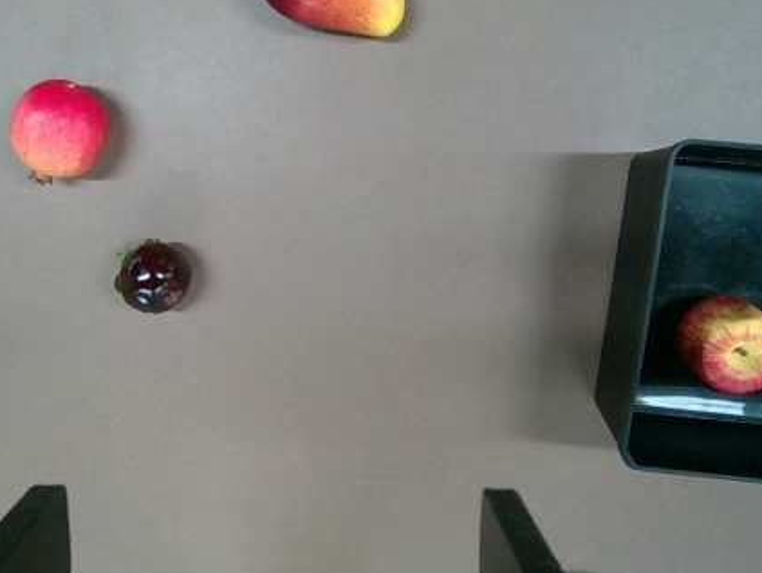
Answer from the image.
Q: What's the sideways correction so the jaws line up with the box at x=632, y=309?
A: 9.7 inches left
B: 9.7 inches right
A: B: 9.7 inches right
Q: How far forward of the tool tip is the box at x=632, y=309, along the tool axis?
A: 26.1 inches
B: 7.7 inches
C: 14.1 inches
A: C: 14.1 inches
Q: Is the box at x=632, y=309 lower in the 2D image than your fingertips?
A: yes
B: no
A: B: no
